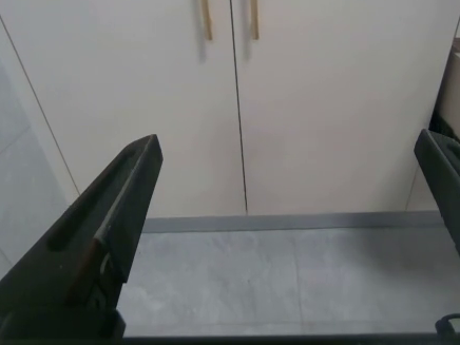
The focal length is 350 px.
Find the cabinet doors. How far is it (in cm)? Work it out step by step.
Location: (229, 60)
Endpoints: (36, 95), (234, 80)
Size in pixels = √((234 − 36)² + (95 − 80)²) = 199 px
Physical size ≈ 40.1 cm
Depth = focal length × physical size ÷ size in pixels = 350 × 40.1 ÷ 199 = 70.5 cm
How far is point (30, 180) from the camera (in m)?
0.733
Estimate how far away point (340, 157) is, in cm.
79.8
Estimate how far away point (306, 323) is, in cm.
82.1
